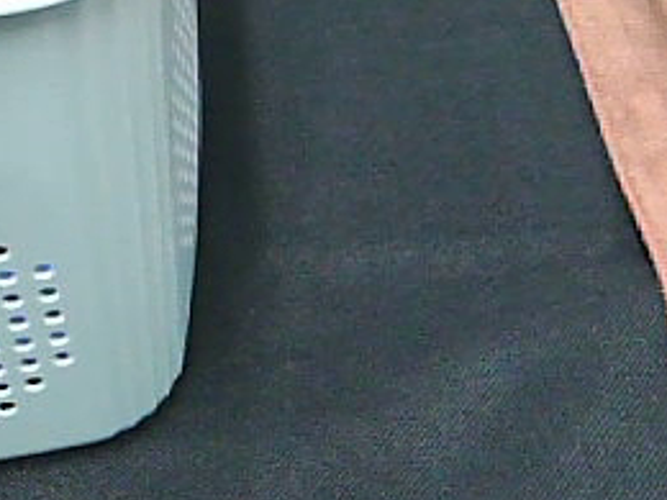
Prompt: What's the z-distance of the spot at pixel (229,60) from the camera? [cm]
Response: Its depth is about 56.9 cm.

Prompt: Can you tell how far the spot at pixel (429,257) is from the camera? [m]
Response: That's 0.491 m.

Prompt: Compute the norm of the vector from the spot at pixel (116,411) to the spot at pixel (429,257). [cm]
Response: They're about 14.4 cm apart.

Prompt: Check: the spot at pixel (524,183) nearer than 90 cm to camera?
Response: Yes

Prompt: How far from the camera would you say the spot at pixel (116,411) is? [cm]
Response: Maybe 41.0 cm.

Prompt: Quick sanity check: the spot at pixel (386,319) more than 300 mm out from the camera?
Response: Yes

